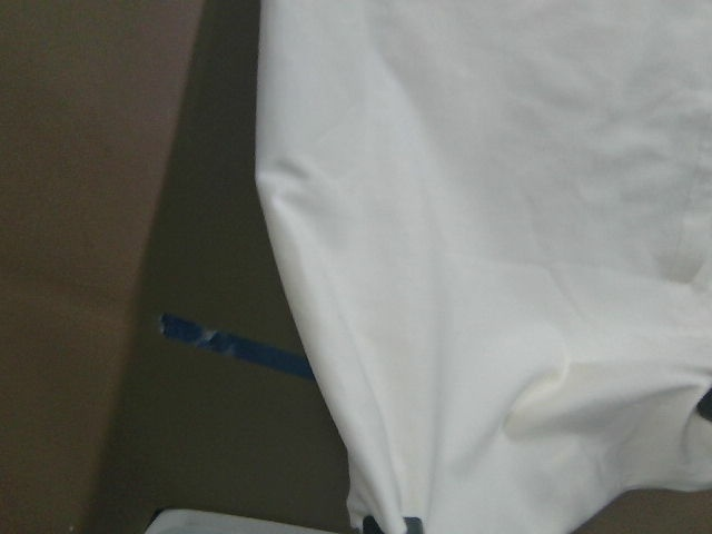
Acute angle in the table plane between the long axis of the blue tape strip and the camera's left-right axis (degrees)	23
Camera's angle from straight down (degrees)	19
